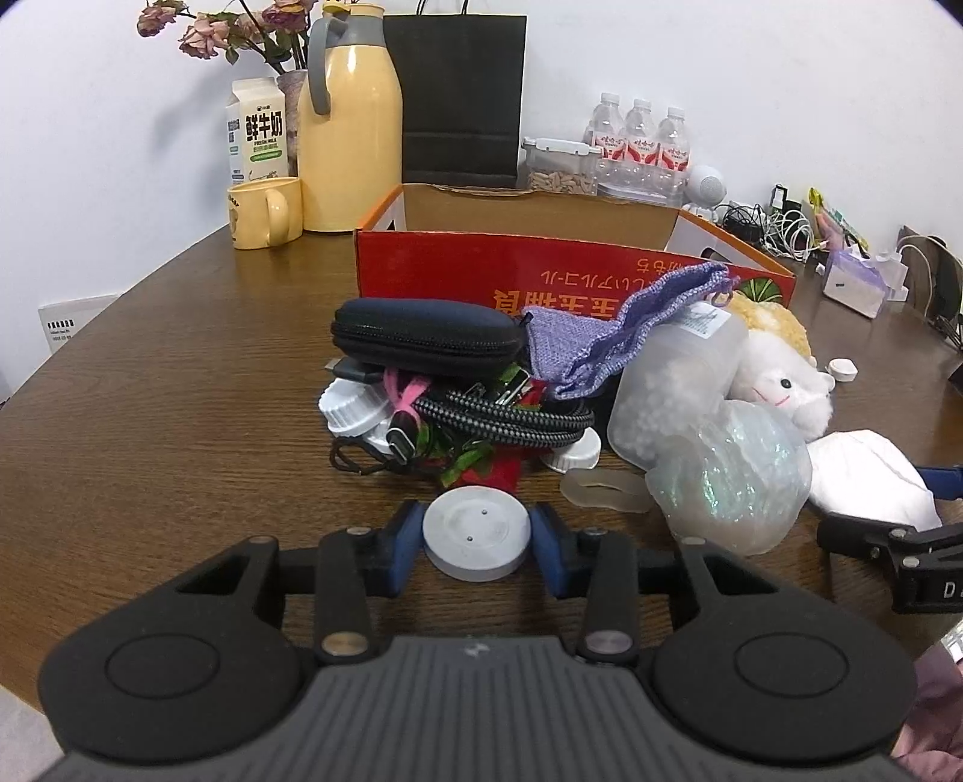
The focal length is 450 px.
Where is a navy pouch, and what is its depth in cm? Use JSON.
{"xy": [413, 335], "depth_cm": 15.9}
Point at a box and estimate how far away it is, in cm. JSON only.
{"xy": [506, 251], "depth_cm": 26.3}
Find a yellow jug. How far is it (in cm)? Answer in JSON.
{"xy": [349, 104], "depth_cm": 42.8}
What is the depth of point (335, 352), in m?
0.276
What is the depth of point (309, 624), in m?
0.130
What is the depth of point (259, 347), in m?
0.280
